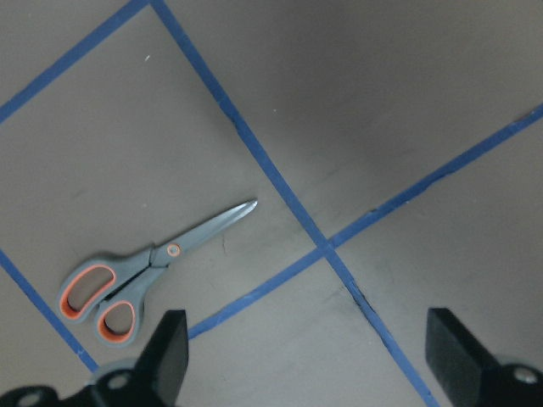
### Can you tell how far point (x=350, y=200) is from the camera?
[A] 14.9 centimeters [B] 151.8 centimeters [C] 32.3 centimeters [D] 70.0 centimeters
C

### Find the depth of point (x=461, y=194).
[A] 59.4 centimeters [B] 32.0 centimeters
B

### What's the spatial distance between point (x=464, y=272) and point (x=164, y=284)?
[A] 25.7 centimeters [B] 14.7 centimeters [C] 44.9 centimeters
A

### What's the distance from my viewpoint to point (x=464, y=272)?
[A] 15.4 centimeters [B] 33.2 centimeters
B

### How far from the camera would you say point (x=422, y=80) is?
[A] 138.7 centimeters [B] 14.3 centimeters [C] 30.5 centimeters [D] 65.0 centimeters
C

